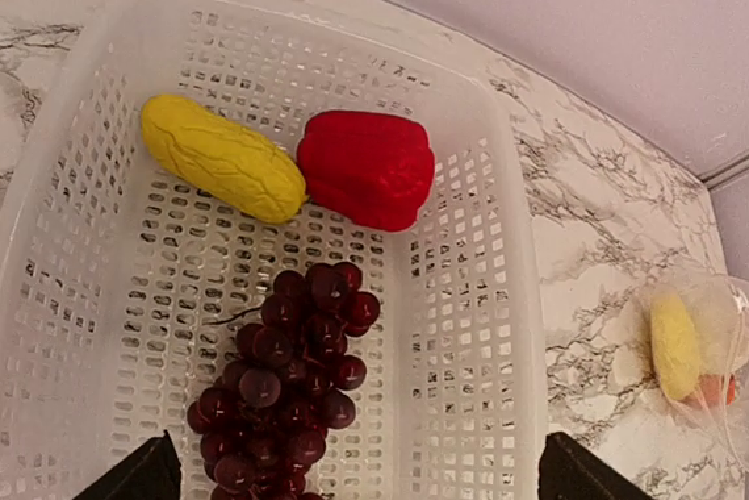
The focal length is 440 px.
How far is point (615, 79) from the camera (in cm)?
53.8
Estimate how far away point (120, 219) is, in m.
0.251
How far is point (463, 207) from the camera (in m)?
0.284
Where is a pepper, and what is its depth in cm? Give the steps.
Position in the image: (364, 163)
Endpoints: (297, 150), (431, 184)
Size in the image = √((431 − 297)² + (184 − 150)²) = 138 px
Actual size ≈ 8.9 cm
Distance = focal length × actual size ÷ size in the image = 440 × 8.9 ÷ 138 = 28.4 cm
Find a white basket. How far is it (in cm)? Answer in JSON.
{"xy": [113, 265], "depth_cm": 24.6}
